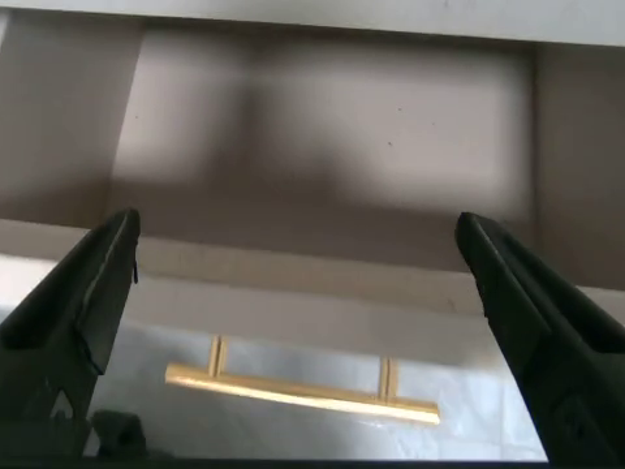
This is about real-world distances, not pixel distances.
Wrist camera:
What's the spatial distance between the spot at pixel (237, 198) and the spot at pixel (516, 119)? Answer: Approx. 23.9 cm
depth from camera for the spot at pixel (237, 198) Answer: Approx. 34.5 cm
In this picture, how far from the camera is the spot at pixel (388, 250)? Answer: Approx. 34.2 cm
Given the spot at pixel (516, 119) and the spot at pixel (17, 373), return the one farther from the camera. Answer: The spot at pixel (516, 119)
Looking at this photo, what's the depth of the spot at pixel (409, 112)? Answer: Approx. 36.7 cm
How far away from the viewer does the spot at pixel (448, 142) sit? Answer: Approx. 36.2 cm
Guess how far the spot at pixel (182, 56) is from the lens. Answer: Approx. 36.3 cm
